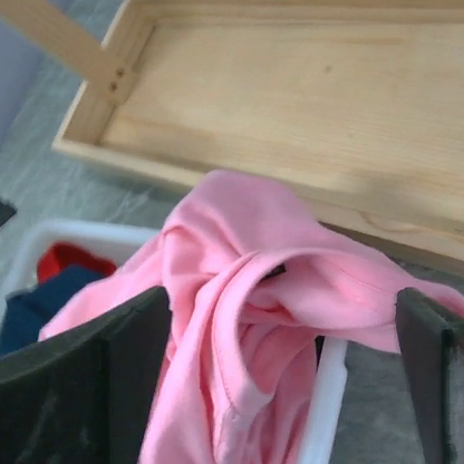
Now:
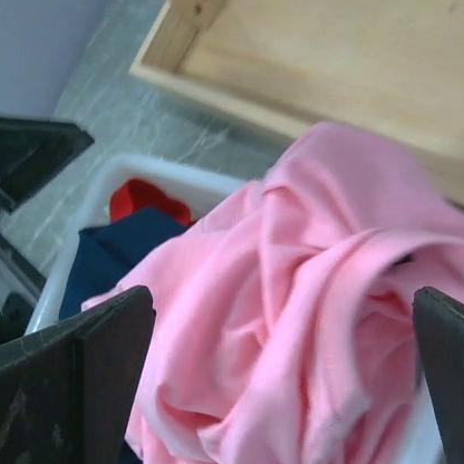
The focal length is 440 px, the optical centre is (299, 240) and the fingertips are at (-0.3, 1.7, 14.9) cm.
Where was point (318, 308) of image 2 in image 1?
[211, 320]
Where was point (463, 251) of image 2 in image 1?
[328, 259]
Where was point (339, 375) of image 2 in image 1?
[232, 373]
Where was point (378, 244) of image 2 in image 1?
[256, 262]
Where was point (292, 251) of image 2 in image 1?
[191, 279]
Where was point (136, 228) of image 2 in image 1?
[62, 285]
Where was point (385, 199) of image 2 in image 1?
[265, 226]
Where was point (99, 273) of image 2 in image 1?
[26, 330]
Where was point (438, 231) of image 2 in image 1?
[311, 247]
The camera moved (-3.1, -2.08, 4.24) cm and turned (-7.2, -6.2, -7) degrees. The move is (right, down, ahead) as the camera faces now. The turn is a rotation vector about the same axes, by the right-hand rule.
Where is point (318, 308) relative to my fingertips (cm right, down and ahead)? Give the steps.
Match in image 1: (211, 320)
Lens distortion: small
With the camera's turn undone = (211, 320) rotated by (7.2, 6.2, 7) degrees = (255, 255)
Shift in x = 255 - 318 = -63 px
Pixels from centre = 255 - 299 = -44 px
Depth = (focal length × move right - pixels from centre × move ahead) / shift = (440 × (-3.1) - (-44) × 4.24) / (-63) = (-1364 - (-186.56)) / (-63) = -1177.44 / (-63) = 18.7 cm
Right of the camera = (x - centre x) × depth / focal length = (318 - 299) × 18.7 / 440 = 0.8 cm
Down from the camera = (y - centre y) × depth / focal length = (308 - 240) × 18.7 / 440 = 2.9 cm
From the fingertips = (right, down, depth) - fingertips = (0.8, 2.9, 18.7) - (-0.3, 1.7, 14.9) = (1.1, 1.2, 3.8) cm
Between the fingers? no
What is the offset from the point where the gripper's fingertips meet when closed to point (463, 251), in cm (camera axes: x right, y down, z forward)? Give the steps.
Match in image 1: (328, 259)
Lens distortion: small
With the camera's turn undone = (328, 259) rotated by (7.2, 6.2, 7) degrees = (377, 210)
Shift in x = 377 - 463 = -86 px
Pixels from centre = 377 - 299 = 78 px
Depth = (focal length × move right - pixels from centre × move ahead) / shift = (440 × (-3.1) - 78 × 4.24) / (-86) = (-1364 - 330.72) / (-86) = -1694.72 / (-86) = 19.7 cm
Right of the camera = (x - centre x) × depth / focal length = (463 - 299) × 19.7 / 440 = 7.3 cm
Down from the camera = (y - centre y) × depth / focal length = (251 - 240) × 19.7 / 440 = 0.5 cm
From the fingertips = (right, down, depth) - fingertips = (7.3, 0.5, 19.7) - (-0.3, 1.7, 14.9) = (7.6, -1.2, 4.8) cm
Between the fingers? no
